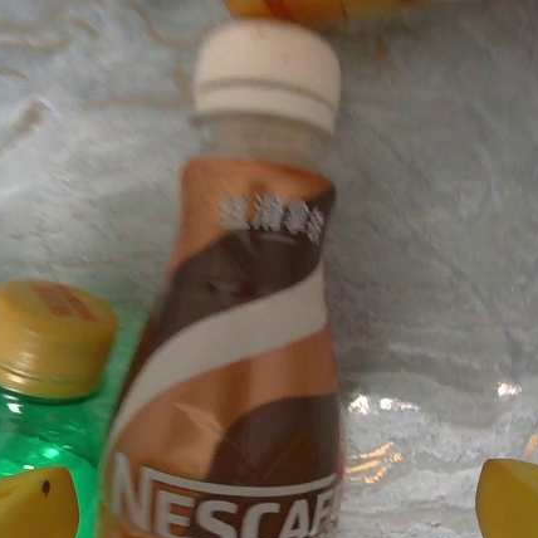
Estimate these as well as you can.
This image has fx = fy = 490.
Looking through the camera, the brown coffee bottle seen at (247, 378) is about 0.092 meters away.
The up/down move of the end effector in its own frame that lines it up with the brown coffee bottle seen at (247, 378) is 0.019 meters up.
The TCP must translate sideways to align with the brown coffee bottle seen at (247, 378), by 0.006 meters left.
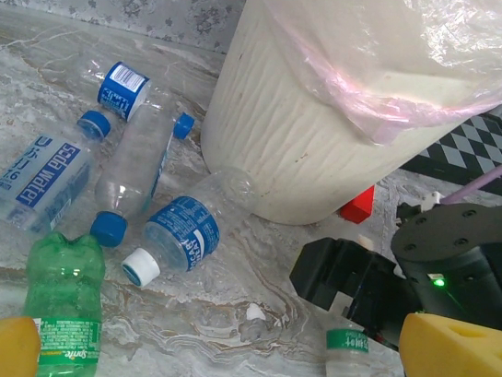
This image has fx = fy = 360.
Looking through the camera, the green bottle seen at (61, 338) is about 0.254 meters away.
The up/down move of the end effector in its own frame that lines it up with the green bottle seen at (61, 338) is 0.126 meters down.
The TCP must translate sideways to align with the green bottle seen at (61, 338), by 0.110 meters left.
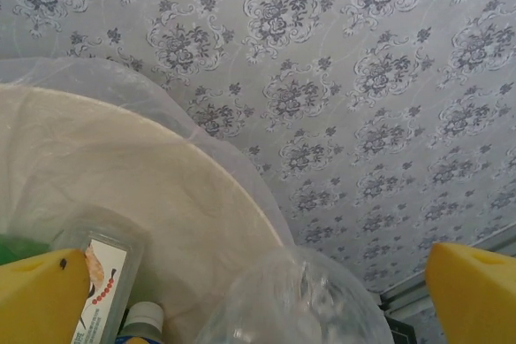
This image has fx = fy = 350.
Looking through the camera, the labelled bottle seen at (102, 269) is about 0.222 meters away.
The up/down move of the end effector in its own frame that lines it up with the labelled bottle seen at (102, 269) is 0.103 meters down.
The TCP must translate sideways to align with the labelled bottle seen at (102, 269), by 0.098 meters left.
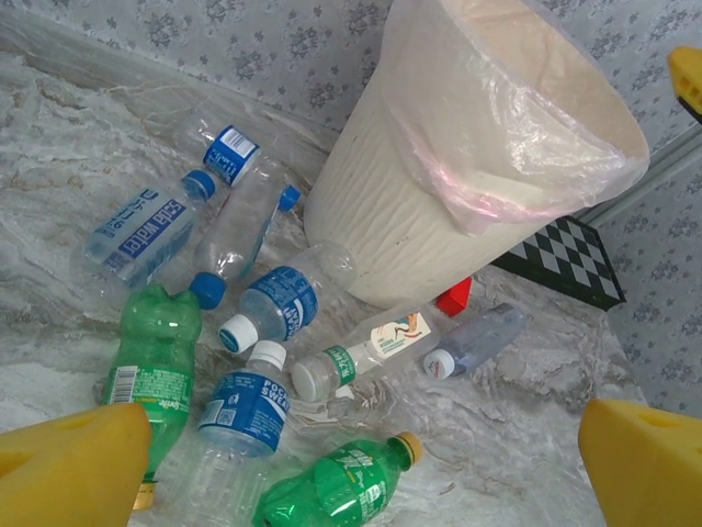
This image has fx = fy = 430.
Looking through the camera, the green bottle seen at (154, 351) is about 0.318 meters away.
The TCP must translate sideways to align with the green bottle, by 0.154 meters left.
